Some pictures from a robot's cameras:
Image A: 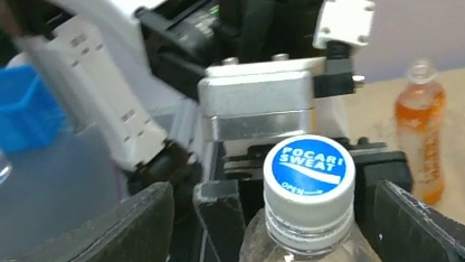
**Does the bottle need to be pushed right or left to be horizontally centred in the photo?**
left

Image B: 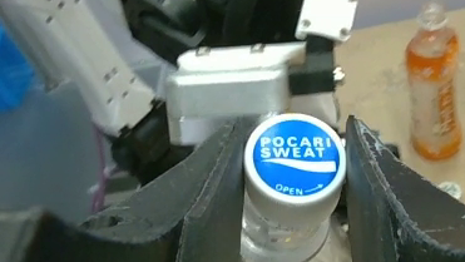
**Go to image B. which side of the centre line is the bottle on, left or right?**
right

